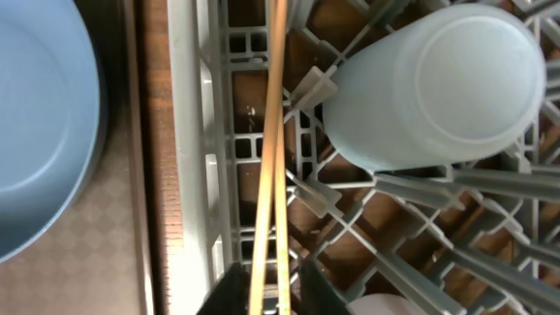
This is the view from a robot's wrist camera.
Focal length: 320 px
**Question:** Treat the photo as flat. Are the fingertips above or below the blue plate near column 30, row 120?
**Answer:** The fingertips appear below the blue plate near column 30, row 120 in the photo.

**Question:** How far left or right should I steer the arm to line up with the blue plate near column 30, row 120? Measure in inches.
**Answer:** That's 6.3 inches to the left.

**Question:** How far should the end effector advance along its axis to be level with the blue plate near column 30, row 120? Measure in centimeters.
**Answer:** 13.2 centimeters from the fingertips.

